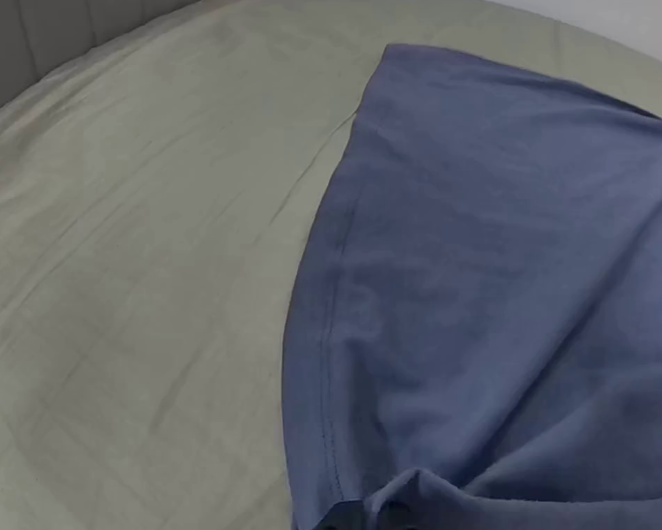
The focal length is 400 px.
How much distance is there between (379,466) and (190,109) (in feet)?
1.016

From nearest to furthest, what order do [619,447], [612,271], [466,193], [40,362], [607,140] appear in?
1. [619,447]
2. [40,362]
3. [612,271]
4. [466,193]
5. [607,140]

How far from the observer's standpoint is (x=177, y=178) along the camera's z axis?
0.796 feet

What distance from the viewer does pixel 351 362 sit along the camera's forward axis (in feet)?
0.475

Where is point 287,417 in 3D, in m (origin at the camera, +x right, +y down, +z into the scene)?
(-0.016, 0.054, 0.133)

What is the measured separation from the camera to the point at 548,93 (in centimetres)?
34.2

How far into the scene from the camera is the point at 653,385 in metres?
0.130

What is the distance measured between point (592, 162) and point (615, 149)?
0.053 metres

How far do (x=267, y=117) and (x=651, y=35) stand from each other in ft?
3.641

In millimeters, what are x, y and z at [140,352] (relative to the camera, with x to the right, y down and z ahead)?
(-82, 35, 156)

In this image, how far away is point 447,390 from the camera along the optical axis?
0.450 ft

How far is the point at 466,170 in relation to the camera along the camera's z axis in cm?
24.4

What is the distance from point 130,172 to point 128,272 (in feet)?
0.329

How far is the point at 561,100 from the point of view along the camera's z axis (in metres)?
0.332

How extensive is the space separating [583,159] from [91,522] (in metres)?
0.369

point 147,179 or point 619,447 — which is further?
point 147,179

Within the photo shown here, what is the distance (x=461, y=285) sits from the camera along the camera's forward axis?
0.578 ft

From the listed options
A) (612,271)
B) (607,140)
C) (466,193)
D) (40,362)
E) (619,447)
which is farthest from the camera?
(607,140)

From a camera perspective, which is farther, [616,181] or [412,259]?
[616,181]

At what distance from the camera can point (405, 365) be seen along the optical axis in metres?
0.146

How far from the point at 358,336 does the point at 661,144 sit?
1.216ft

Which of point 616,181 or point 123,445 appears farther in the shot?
point 616,181

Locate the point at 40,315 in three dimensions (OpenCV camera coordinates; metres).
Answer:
(-0.152, 0.019, 0.172)
